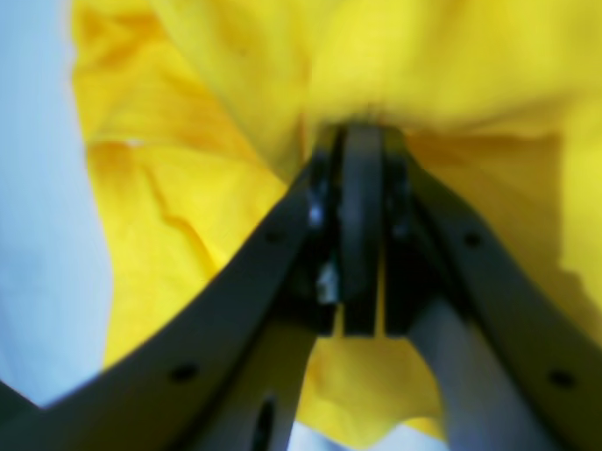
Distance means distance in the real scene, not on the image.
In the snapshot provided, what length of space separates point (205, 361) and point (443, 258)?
0.041m

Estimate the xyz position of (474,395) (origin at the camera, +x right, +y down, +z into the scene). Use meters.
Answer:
(0.026, 0.025, 0.069)

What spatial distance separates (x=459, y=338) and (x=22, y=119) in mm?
271

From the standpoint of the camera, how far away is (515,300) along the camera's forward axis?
0.067 metres

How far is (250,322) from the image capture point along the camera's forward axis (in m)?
0.069

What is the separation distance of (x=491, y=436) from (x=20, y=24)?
28.5 centimetres

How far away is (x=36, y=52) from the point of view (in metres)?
0.255

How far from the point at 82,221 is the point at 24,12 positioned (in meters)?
0.107

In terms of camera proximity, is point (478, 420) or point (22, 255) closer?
point (478, 420)

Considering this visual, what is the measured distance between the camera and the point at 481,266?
7.4cm

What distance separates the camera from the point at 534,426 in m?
0.051

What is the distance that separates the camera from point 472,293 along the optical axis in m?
0.069

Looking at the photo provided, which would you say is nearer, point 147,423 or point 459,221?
point 147,423

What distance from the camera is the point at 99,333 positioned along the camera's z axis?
0.282 metres

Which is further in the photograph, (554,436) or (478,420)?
(478,420)

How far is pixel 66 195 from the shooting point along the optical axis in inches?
10.57

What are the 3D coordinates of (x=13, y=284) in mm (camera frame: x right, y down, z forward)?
(-164, 33, 307)
